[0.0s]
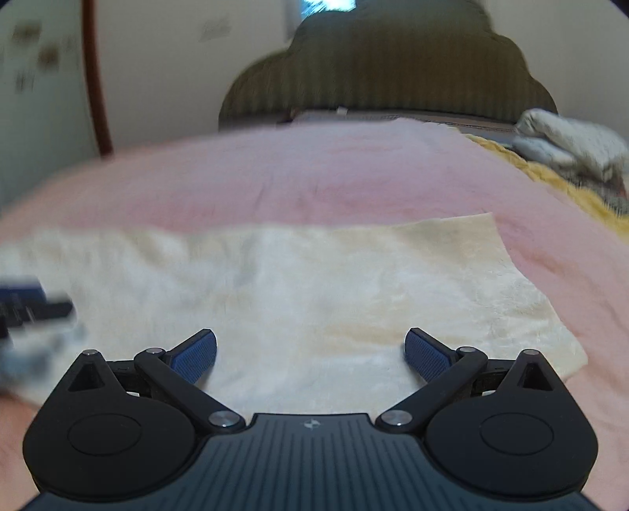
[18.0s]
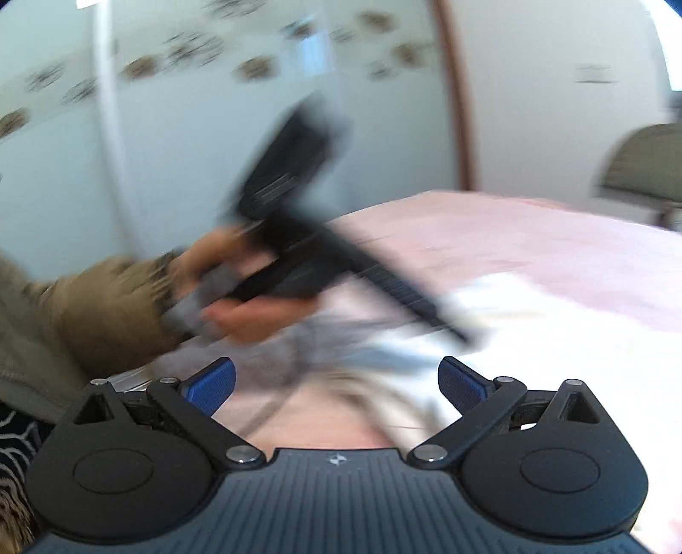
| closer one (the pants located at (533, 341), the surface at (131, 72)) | the pants located at (533, 341) |
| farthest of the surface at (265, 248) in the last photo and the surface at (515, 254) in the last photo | the surface at (515, 254) in the last photo |
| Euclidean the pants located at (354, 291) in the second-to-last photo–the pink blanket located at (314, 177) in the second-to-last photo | 245 millimetres |
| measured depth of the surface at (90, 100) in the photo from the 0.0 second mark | 1184 millimetres |
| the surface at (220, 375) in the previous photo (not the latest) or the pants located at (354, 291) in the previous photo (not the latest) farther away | the pants located at (354, 291) in the previous photo (not the latest) |
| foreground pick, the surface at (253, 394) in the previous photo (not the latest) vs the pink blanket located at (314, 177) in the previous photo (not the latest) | the surface at (253, 394) in the previous photo (not the latest) |
